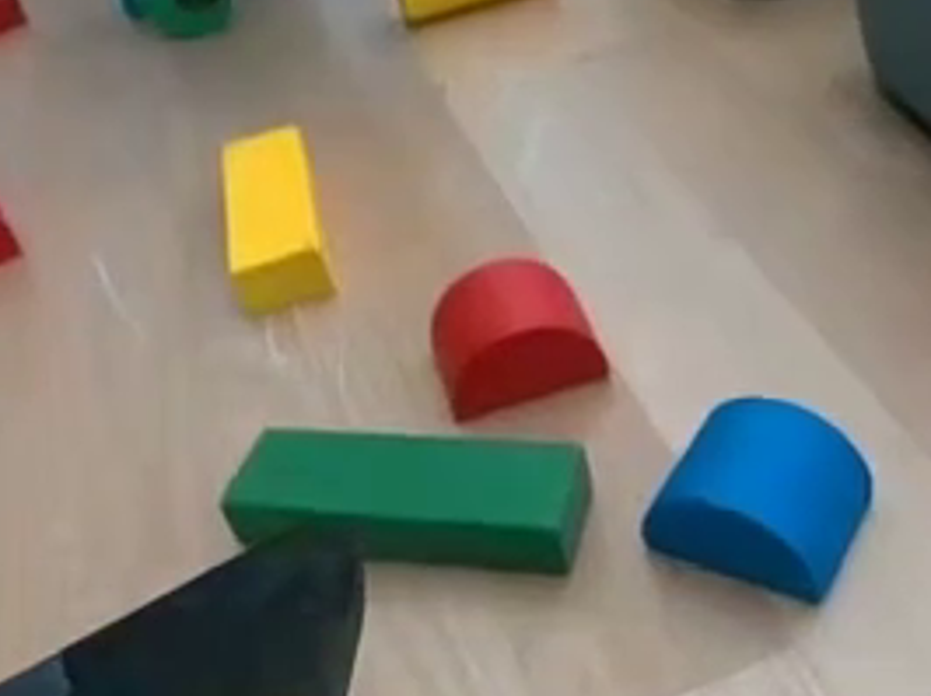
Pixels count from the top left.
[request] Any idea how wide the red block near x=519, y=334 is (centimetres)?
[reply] 3.6 centimeters.
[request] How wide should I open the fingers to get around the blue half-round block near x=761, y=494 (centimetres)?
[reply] 3.6 centimeters.
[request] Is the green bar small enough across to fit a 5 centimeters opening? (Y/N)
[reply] Y.
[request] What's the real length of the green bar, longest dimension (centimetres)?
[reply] 7.6 centimeters.
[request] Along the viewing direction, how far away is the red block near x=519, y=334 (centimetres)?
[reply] 25.2 centimeters.
